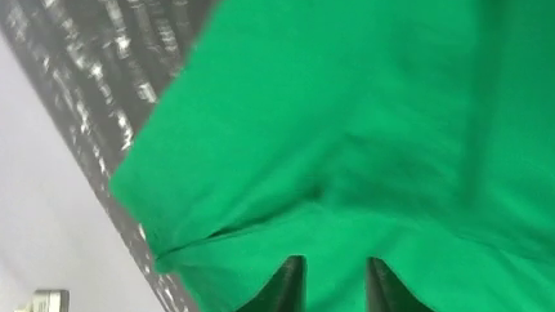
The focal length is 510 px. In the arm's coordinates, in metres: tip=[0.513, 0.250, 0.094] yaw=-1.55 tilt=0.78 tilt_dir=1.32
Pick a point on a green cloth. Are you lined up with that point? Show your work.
Green cloth: at (479, 88)
Going straight down, the gripper lands at: (468, 165)
Offset right in the picture ≈ -0.002 m
Offset up in the picture ≈ 0.030 m
Picture right, in the arm's axes = (cos(yaw), sin(yaw)) = (cos(-1.55), sin(-1.55)) = (0.021, -1.000)
Picture up, in the arm's axes = (-sin(yaw), cos(yaw)) = (1.000, 0.021)
Move = offset right × picture right + offset up × picture up = -0.002 × (0.021, -1.000) + 0.030 × (1.000, 0.021) = (0.030, 0.003) m
New position = tip + move = (0.513, 0.250) + (0.030, 0.003) = (0.543, 0.253) m
Length of the move = √(0.030² + 0.003²) = 0.030 m
Lined up (within 0.02 m)? 0.030 ≥ 0.02, so no
